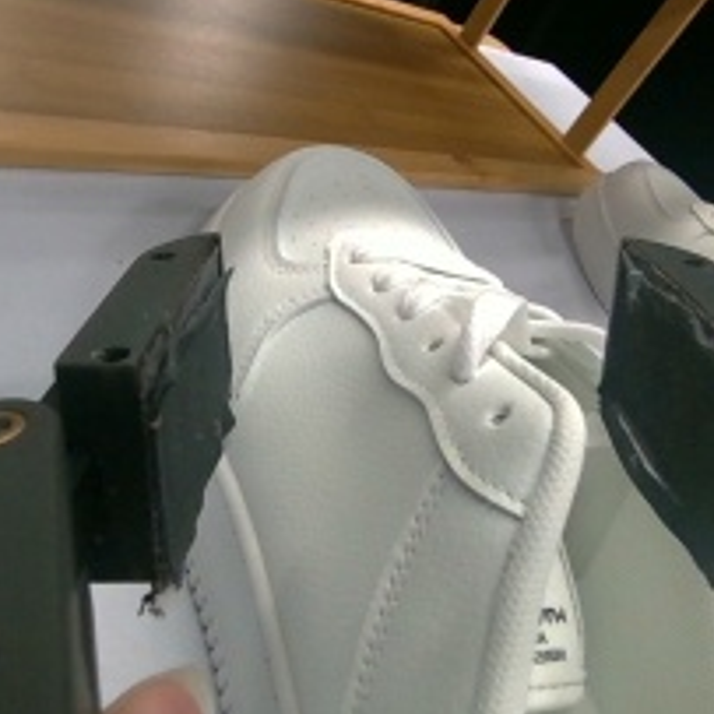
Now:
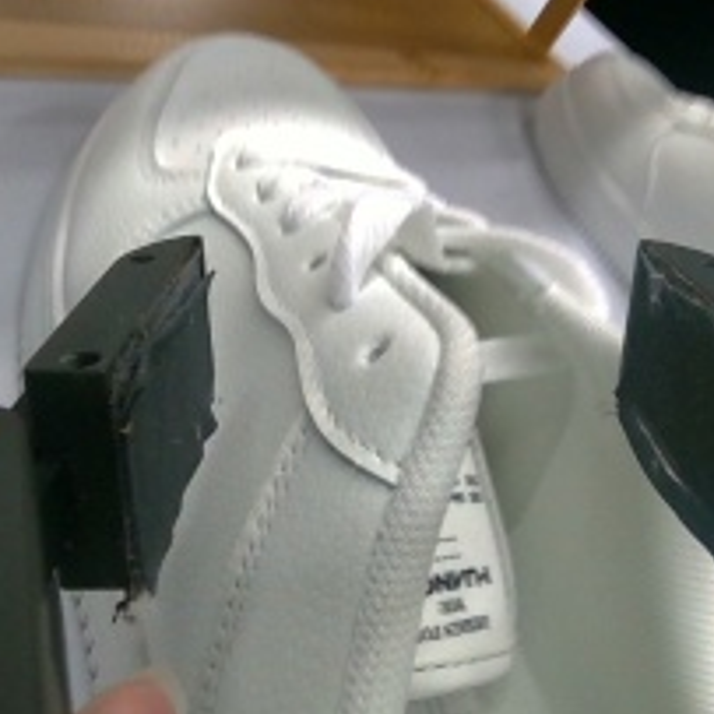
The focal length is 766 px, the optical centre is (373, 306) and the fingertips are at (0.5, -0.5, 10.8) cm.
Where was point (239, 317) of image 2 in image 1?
[370, 387]
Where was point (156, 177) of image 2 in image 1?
[281, 268]
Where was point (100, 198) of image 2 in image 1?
[230, 284]
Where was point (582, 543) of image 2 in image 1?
[642, 595]
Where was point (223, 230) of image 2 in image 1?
[346, 315]
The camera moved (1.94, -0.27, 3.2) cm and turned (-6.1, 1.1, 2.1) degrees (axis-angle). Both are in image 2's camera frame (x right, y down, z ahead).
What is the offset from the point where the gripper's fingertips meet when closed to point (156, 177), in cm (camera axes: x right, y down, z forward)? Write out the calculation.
Match in image 1: (281, 268)
Lens distortion: small
Without the rotation = (281, 268) rotated by (6.1, -1.1, -2.1) degrees = (262, 189)
Parallax in x = 262 - 156 = 106 px
Pixels from centre = 262 - 373 = -111 px
Depth = (focal length * move right - pixels from centre * move ahead) / parallax = (766 * 1.94 - (-111) * 3.2) / 106 = (1486.04 - (-355.2)) / 106 = 1841.24 / 106 = 17.4 cm
Right of the camera = (x - centre x) * depth / focal length = (156 - 373) * 17.4 / 766 = -4.9 cm
Down from the camera = (y - centre y) * depth / focal length = (177 - 306) * 17.4 / 766 = -2.9 cm
Offset = (right, down, depth) - fingertips = (-4.9, -2.9, 17.4) - (0.5, -0.5, 10.8) = (-5.4, -2.4, 6.6) cm
Between the fingers? no
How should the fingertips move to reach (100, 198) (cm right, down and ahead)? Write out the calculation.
Match in image 1: (230, 284)
Lens distortion: small
Without the rotation = (230, 284) rotated by (6.1, -1.1, -2.1) degrees = (211, 207)
Parallax in x = 211 - 100 = 111 px
Pixels from centre = 211 - 373 = -162 px
Depth = (focal length * move right - pixels from centre * move ahead) / parallax = (766 * 1.94 - (-162) * 3.2) / 111 = (1486.04 - (-518.4)) / 111 = 2004.44 / 111 = 18.1 cm
Right of the camera = (x - centre x) * depth / focal length = (100 - 373) * 18.1 / 766 = -6.5 cm
Down from the camera = (y - centre y) * depth / focal length = (198 - 306) * 18.1 / 766 = -2.6 cm
Offset = (right, down, depth) - fingertips = (-6.5, -2.6, 18.1) - (0.5, -0.5, 10.8) = (-7.0, -2.1, 7.3) cm
Between the fingers? no
